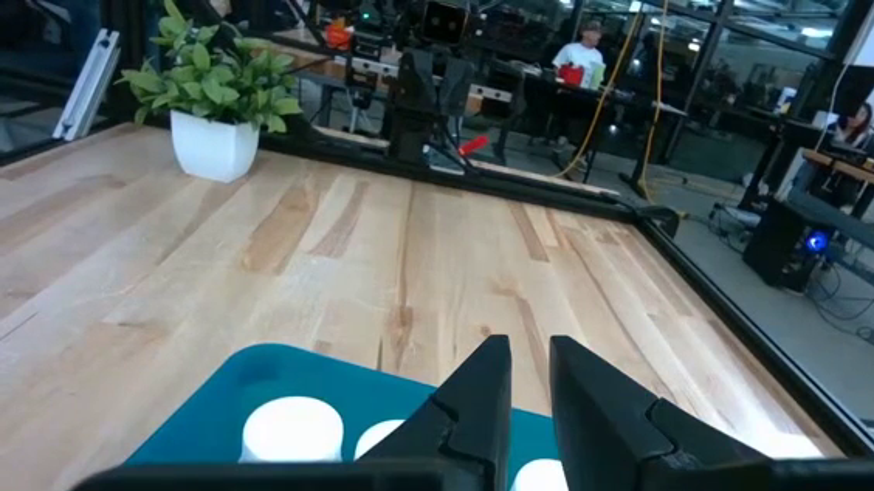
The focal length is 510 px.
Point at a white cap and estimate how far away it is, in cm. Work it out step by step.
Location: (295, 426)
Opposite edges: (243, 430), (341, 428)
Span in pixels = sqrt((341 - 243)^2 + (430 - 428)^2) = 98 px
Physical span ≈ 3.3 cm
Depth = focal length * physical span / span in pixels = 510 * 3.3 / 98 = 17.2 cm
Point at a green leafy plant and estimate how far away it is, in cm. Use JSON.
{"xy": [225, 84], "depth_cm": 48.0}
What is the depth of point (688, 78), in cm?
402.4
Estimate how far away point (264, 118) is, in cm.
50.4
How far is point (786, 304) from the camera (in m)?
2.918
